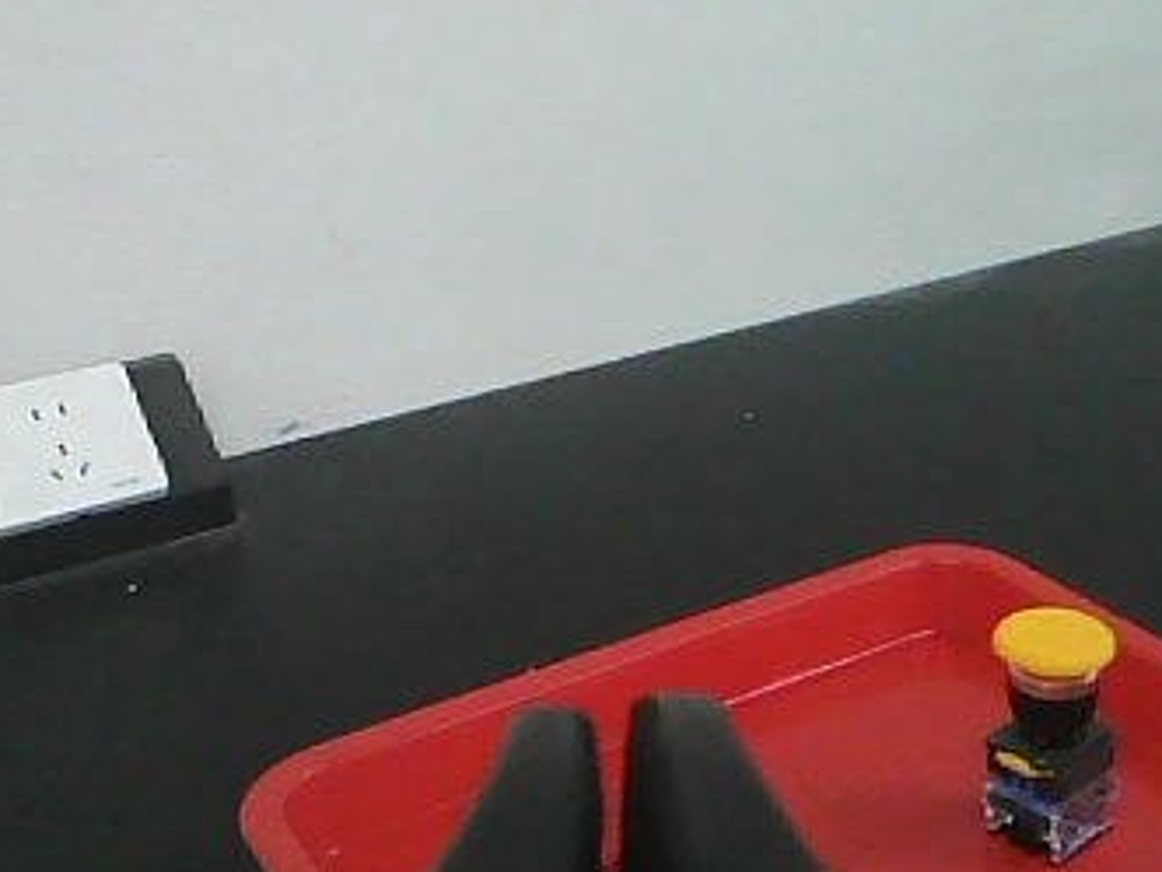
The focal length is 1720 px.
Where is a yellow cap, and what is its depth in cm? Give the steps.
Location: (1044, 639)
Edge pixels: (992, 642), (1114, 642)
Apparent size = 1114 − 992 = 122 px
Actual size ≈ 3.9 cm
Distance from the camera = focal length × actual size ÷ apparent size = 1720 × 3.9 ÷ 122 = 55.0 cm
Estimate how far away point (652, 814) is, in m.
0.10
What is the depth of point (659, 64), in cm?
102.1
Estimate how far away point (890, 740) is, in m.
0.65
